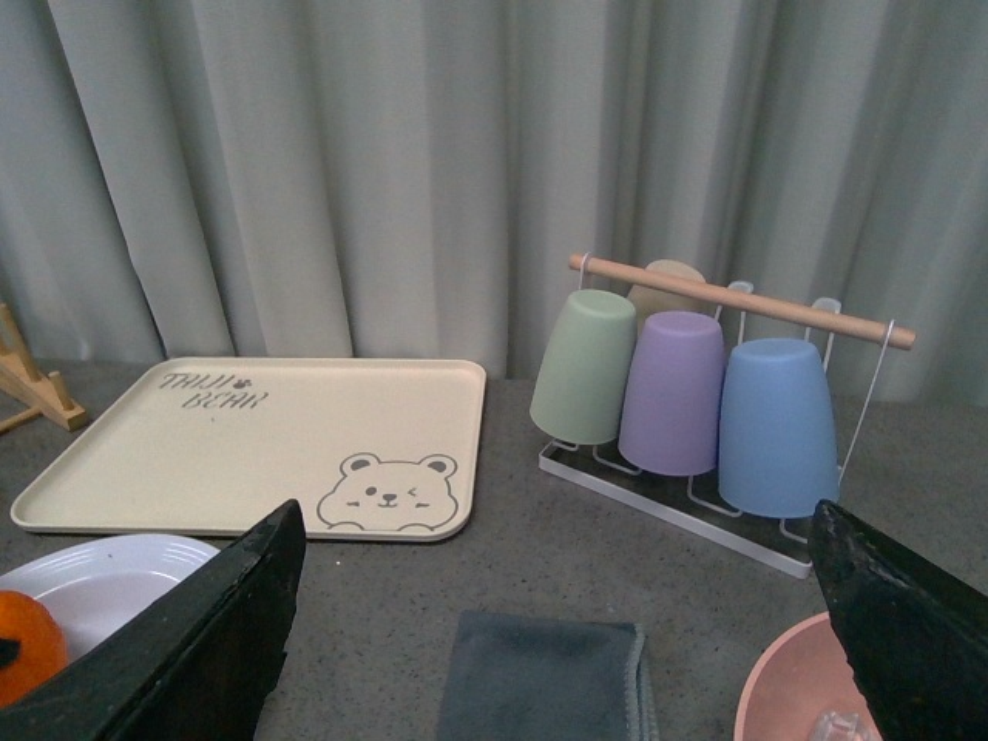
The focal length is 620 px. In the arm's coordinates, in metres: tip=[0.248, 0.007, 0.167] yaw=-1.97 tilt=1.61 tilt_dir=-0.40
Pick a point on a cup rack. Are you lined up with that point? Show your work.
Cup rack: at (690, 505)
Going straight down, the gripper lands: below the image
Gap right in the image ≈ 0.141 m
Gap up in the image ≈ 0.310 m
Image right, in the arm's axes = (cos(yaw), sin(yaw)) = (cos(-1.97), sin(-1.97)) = (-0.389, -0.921)
Image up, in the arm's axes = (-sin(yaw), cos(yaw)) = (0.921, -0.389)
Move = gap right · image right + gap up · image up = 0.141 · (-0.389, -0.921) + 0.310 · (0.921, -0.389) = (0.231, -0.250) m
Target = tip + move = (0.248, 0.007) + (0.231, -0.250) = (0.479, -0.243) m
Distance to move = √(0.231² + (-0.250)²) = 0.340 m
Lined up (within 0.02 m)? 0.340 ≥ 0.02, so no
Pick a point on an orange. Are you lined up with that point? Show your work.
Orange: at (33, 639)
Going straight down, the gripper lands: below the image
Gap right in the image ≈ -0.269 m
Gap up in the image ≈ 0.150 m
Image right, in the arm's axes = (cos(yaw), sin(yaw)) = (cos(-1.97), sin(-1.97)) = (-0.389, -0.921)
Image up, in the arm's axes = (-sin(yaw), cos(yaw)) = (0.921, -0.389)
Move = gap right · image right + gap up · image up = -0.269 · (-0.389, -0.921) + 0.150 · (0.921, -0.389) = (0.243, 0.189) m
Target = tip + move = (0.248, 0.007) + (0.243, 0.189) = (0.491, 0.196) m
Distance to move = √(0.243² + 0.189²) = 0.308 m
Lined up (within 0.02 m)? 0.308 ≥ 0.02, so no
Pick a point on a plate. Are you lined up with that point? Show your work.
Plate: at (94, 585)
Going straight down, the gripper lands: below the image
Gap right in the image ≈ -0.288 m
Gap up in the image ≈ 0.222 m
Image right, in the arm's axes = (cos(yaw), sin(yaw)) = (cos(-1.97), sin(-1.97)) = (-0.389, -0.921)
Image up, in the arm's axes = (-sin(yaw), cos(yaw)) = (0.921, -0.389)
Move = gap right · image right + gap up · image up = -0.288 · (-0.389, -0.921) + 0.222 · (0.921, -0.389) = (0.316, 0.179) m
Target = tip + move = (0.248, 0.007) + (0.316, 0.179) = (0.564, 0.186) m
Distance to move = √(0.316² + 0.179²) = 0.363 m
Lined up (within 0.02 m)? 0.363 ≥ 0.02, so no
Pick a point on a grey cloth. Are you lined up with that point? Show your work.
Grey cloth: at (530, 678)
Going straight down, the gripper lands: below the image
Gap right in the image ≈ 0.005 m
Gap up in the image ≈ 0.161 m
Image right, in the arm's axes = (cos(yaw), sin(yaw)) = (cos(-1.97), sin(-1.97)) = (-0.389, -0.921)
Image up, in the arm's axes = (-sin(yaw), cos(yaw)) = (0.921, -0.389)
Move = gap right · image right + gap up · image up = 0.005 · (-0.389, -0.921) + 0.161 · (0.921, -0.389) = (0.146, -0.067) m
Target = tip + move = (0.248, 0.007) + (0.146, -0.067) = (0.394, -0.060) m
Distance to move = √(0.146² + (-0.067)²) = 0.161 m
Lined up (within 0.02 m)? 0.161 ≥ 0.02, so no
